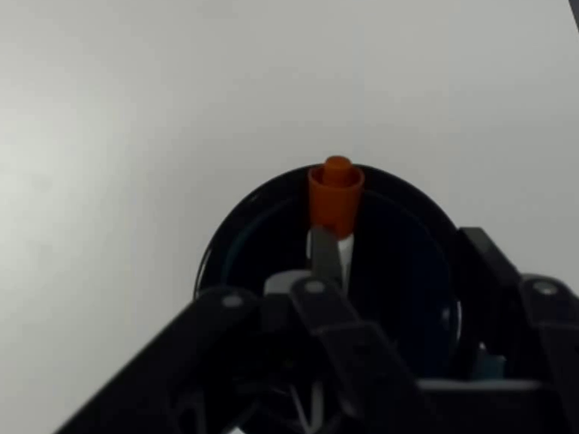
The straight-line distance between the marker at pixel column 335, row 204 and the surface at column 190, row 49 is one hundred fifty-eight millimetres.
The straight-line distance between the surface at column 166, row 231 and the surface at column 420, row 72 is one hundred seventy-one millimetres.
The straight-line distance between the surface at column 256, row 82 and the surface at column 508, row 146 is one hundred fifty-one millimetres.
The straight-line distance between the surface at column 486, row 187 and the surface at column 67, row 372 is two hundred thirty-seven millimetres.
